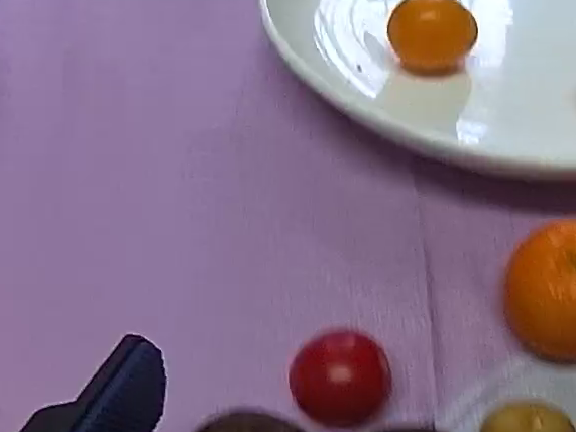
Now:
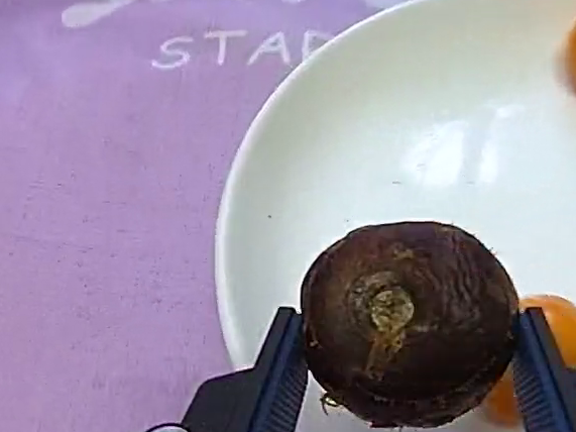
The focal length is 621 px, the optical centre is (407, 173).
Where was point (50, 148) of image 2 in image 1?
out of view
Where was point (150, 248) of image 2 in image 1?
[207, 27]
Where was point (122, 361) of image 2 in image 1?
[185, 82]
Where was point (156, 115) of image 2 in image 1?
out of view
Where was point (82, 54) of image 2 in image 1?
out of view
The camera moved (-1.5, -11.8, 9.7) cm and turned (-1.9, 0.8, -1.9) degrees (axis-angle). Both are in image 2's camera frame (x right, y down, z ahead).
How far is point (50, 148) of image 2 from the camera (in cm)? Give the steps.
Match in image 1: out of view, so can't triangulate
Estimated depth ≈ 23.4 cm
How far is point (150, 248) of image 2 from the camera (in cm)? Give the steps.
Match in image 1: (207, 27)
Lens distortion: too large to triangulate
Estimated depth ≈ 20.9 cm
